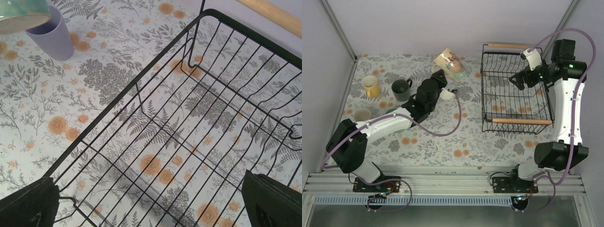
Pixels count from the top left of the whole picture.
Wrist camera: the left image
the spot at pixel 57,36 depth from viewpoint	40.3cm
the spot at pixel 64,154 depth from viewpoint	26.9cm
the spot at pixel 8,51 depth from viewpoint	48.9cm
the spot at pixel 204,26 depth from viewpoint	53.0cm
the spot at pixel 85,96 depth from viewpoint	45.7cm
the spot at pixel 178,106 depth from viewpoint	45.6cm
